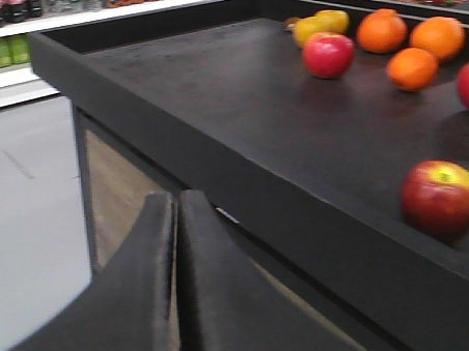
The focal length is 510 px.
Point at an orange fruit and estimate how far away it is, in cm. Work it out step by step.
Position in the image: (413, 66)
Opposite edges: (396, 85), (428, 53)
Size in pixels = sqrt((428 - 396)**2 + (85 - 53)**2) = 45 px
True size ~ 7.5 cm
Distance = focal length * true size / size in pixels = 510 * 7.5 / 45 = 85.0 cm
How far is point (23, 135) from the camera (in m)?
2.469
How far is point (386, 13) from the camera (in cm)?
111.7
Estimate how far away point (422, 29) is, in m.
1.031
